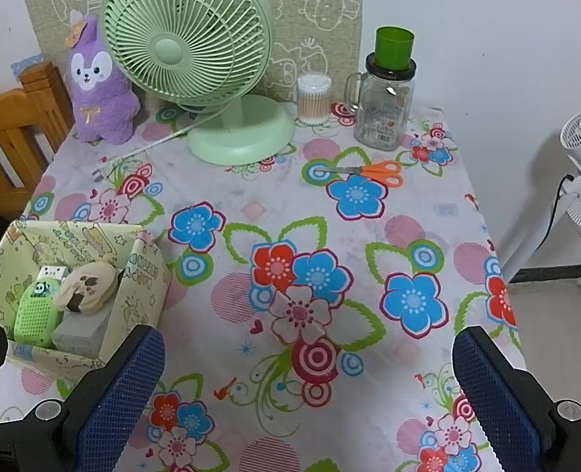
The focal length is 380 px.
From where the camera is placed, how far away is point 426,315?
0.403 meters

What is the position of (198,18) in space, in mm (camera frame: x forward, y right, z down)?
(336, -97, -220)

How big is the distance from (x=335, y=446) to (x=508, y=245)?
92.0cm

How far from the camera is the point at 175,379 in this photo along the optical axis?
0.367 m

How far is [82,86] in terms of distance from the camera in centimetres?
53.0

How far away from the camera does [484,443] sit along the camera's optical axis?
1.011ft

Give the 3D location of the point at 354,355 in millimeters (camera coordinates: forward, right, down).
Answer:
(379, 66, 124)

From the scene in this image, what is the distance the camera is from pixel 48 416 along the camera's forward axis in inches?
2.73

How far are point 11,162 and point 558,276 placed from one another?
5.864 ft

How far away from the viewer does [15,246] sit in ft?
1.237

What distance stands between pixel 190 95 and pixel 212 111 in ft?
0.574

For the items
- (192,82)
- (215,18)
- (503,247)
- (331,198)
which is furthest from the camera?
(503,247)

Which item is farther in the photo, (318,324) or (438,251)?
(438,251)

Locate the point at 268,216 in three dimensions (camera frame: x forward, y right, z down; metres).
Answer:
(0.496, -0.028, -0.025)

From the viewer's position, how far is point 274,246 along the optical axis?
0.467m

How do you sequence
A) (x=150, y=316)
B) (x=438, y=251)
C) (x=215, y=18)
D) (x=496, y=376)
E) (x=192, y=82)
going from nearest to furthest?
(x=496, y=376) < (x=215, y=18) < (x=150, y=316) < (x=192, y=82) < (x=438, y=251)

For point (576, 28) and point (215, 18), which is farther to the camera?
point (576, 28)

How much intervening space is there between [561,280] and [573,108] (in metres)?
0.862

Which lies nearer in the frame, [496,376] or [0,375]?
[496,376]

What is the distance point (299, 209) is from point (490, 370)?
423mm

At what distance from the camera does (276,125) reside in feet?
1.915

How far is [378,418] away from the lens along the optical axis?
1.106 ft

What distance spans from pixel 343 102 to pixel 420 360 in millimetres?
468
